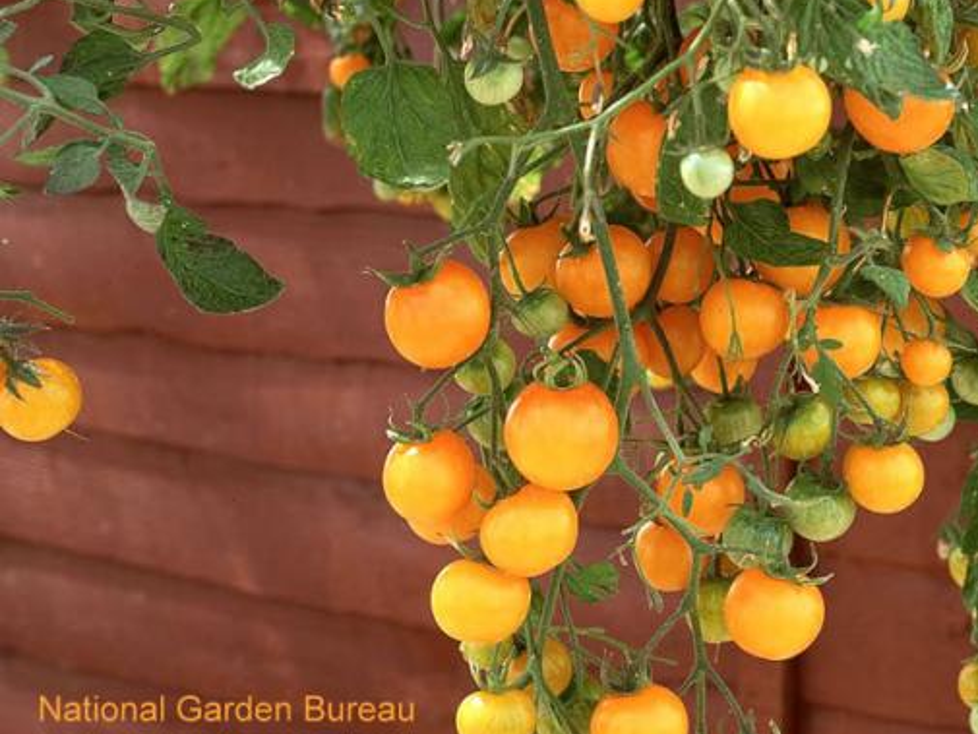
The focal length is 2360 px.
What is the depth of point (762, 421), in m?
0.652
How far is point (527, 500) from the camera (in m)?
0.595
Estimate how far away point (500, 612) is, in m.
0.605
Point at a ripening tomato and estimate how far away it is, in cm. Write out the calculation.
Pixel: (562, 434)
Edges: (504, 428), (618, 440)
Size in pixels = √((618 − 504)² + (440 − 428)²) = 115 px
True size ≈ 2.8 cm
Depth = focal length × true size ÷ size in pixels = 2360 × 2.8 ÷ 115 = 57.5 cm
